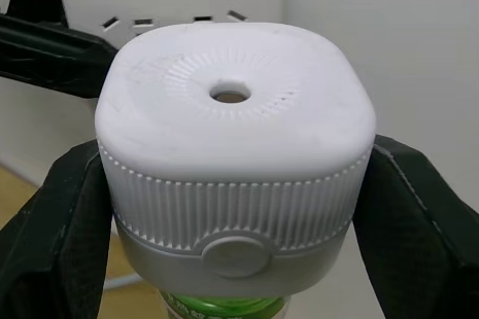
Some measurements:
[request] narrower than 0.1 meters, the mosquito repellent heater at (229, 122)?
[reply] yes
[request] Report the depth value at the mosquito repellent heater at (229, 122).
[reply] Estimated at 0.076 meters.
